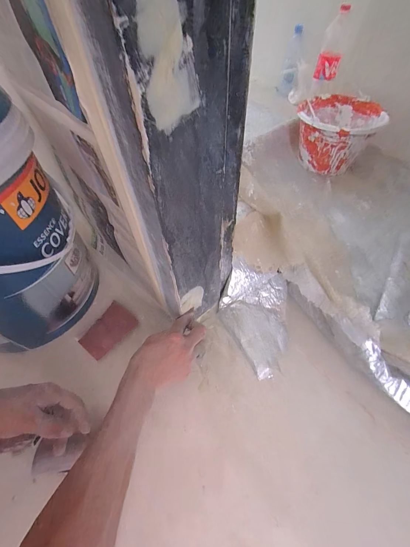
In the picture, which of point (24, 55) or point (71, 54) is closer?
point (71, 54)

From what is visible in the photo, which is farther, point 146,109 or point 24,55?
point 24,55

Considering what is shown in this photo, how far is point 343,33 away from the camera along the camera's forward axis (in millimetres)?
902

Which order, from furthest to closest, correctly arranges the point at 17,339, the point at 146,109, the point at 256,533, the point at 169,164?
the point at 17,339
the point at 256,533
the point at 169,164
the point at 146,109

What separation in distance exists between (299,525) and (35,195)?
561mm

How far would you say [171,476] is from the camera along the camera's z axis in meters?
0.36

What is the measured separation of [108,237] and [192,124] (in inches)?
13.21

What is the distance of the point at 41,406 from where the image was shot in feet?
1.02

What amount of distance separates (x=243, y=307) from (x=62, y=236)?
13.72 inches

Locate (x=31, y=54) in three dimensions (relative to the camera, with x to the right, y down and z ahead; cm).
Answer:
(-17.5, -22.0, 24.5)

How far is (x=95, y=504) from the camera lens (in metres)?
0.23

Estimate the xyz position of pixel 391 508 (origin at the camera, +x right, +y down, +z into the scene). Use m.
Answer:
(0.251, 0.316, 0.328)

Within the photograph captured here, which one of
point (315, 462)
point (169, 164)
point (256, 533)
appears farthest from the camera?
point (315, 462)

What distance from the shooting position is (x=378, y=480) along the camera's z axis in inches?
13.57

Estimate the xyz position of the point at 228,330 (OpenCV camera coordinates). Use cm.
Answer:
(4.6, 11.0, 47.0)

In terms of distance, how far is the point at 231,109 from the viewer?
9.34 inches

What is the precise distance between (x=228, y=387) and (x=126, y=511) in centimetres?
21.7

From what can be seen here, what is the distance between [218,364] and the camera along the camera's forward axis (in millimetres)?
437

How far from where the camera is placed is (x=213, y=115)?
0.714ft

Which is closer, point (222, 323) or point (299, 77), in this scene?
point (222, 323)

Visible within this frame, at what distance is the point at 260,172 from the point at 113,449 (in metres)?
0.75

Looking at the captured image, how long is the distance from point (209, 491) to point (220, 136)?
46.0 cm

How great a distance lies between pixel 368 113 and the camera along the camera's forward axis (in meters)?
0.74
